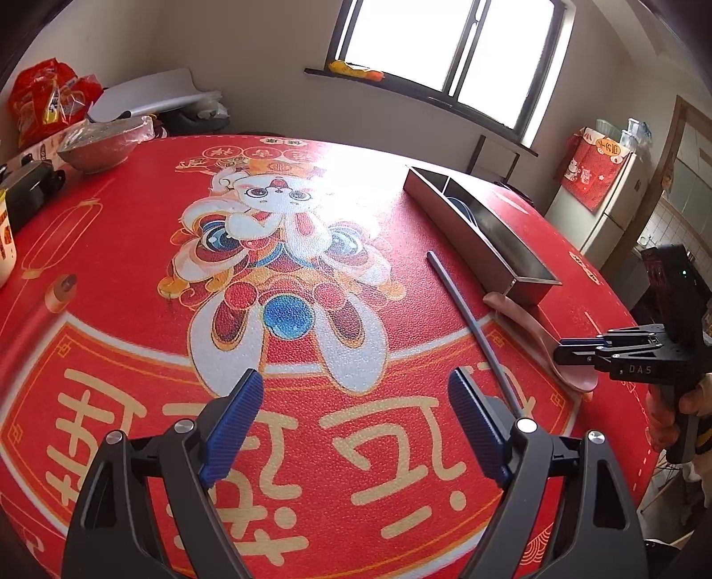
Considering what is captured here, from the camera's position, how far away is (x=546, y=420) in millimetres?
160

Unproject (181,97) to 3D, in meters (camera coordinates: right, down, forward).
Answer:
(-0.596, -0.687, 0.615)

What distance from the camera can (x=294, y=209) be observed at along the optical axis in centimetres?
28.6

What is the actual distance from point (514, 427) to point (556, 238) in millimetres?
682

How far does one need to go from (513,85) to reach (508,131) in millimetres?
352

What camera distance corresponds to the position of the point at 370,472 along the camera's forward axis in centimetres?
11.8

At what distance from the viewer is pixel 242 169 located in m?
0.343

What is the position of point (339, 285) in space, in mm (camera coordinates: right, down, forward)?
(-11, -9, 214)

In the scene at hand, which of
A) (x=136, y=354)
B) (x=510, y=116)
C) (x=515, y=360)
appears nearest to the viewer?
(x=136, y=354)

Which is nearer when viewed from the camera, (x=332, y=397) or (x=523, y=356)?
(x=332, y=397)

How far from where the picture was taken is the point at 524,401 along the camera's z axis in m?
0.171

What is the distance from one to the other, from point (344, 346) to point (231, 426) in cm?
10.1

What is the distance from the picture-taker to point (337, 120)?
3.613ft

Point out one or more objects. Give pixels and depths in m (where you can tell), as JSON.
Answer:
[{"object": "red snack bag", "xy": [45, 98]}, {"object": "covered bowl", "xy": [98, 152]}, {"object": "white fridge", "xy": [610, 201]}, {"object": "black box", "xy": [31, 192]}, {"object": "chopstick", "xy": [472, 321], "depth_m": 0.213}]

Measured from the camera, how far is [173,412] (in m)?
0.112

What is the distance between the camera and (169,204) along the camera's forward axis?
244 mm

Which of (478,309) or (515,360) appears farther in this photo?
(478,309)

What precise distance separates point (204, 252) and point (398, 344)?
171 millimetres
